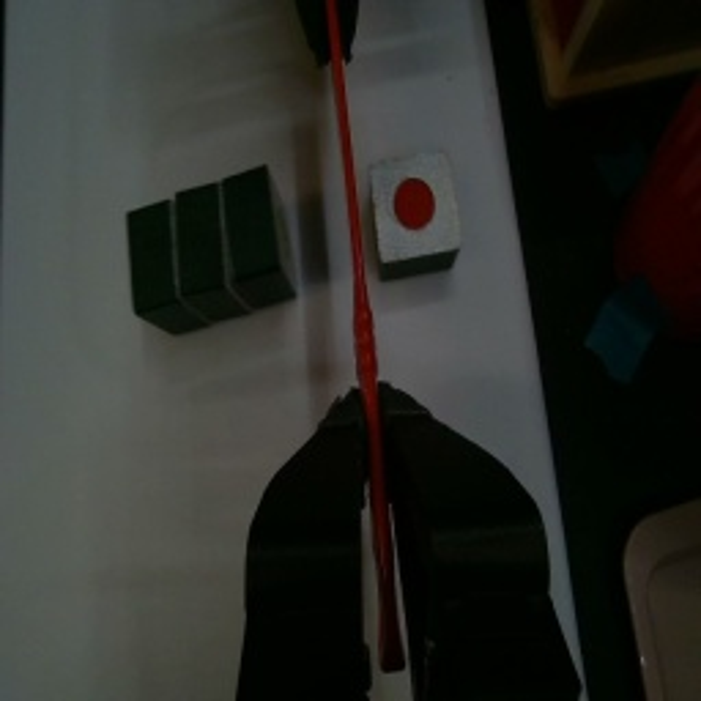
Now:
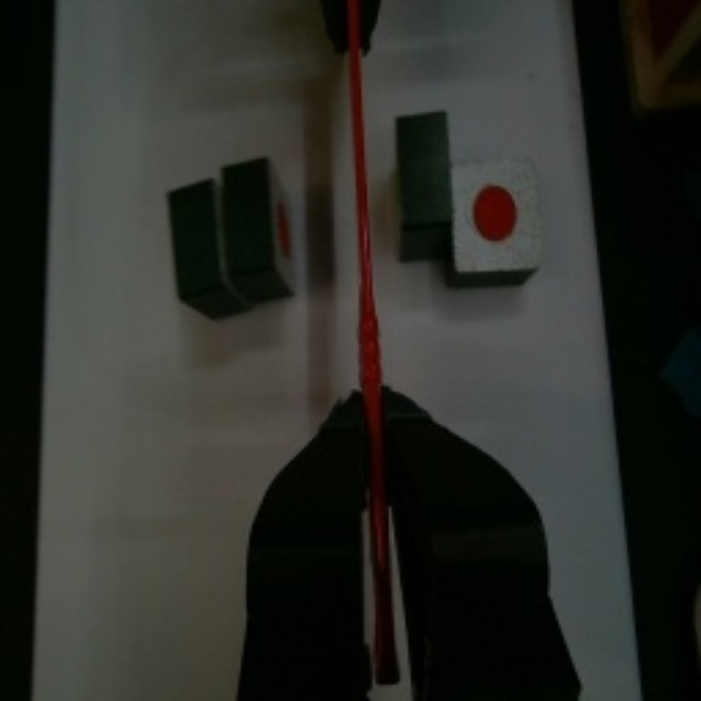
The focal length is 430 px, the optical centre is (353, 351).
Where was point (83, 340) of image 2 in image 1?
[8, 362]
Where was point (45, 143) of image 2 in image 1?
out of view
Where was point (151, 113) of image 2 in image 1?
[70, 135]
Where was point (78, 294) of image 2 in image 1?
[1, 317]
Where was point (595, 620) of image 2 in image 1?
hidden
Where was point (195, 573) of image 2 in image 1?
[126, 579]
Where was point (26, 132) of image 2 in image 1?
out of view
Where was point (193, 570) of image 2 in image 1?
[123, 576]
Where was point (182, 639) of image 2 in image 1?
[114, 647]
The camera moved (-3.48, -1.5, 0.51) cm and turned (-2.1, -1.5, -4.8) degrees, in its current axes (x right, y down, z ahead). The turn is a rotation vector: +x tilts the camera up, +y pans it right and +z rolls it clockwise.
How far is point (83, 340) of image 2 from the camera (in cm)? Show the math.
Same point in image 1: (8, 362)
Lens distortion: small
Corrected for the turn = (8, 362) rotated by (2.1, 1.5, 4.8) degrees = (27, 318)
Shift in x = 27 − 83 = -56 px
Pixels from centre = 27 − 353 = -326 px
Depth = (focal length × move right − pixels from centre × move ahead) / shift = (430 × (-3.48) − (-326) × 0.51) / (-56) = (-1496.4 − (-166.26)) / (-56) = -1330.14 / (-56) = 23.8 cm
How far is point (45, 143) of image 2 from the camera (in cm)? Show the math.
Same point in image 1: out of view, so can't triangulate
Depth ≈ 24.9 cm
